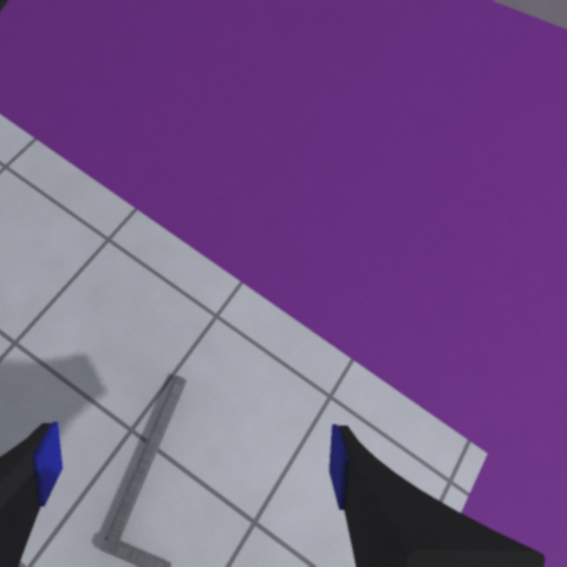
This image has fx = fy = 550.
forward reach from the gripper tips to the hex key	5.0 centimeters
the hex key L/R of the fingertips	left
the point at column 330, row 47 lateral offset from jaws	right 6.3 centimeters
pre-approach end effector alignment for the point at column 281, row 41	right 3.6 centimeters, up 11.9 centimeters
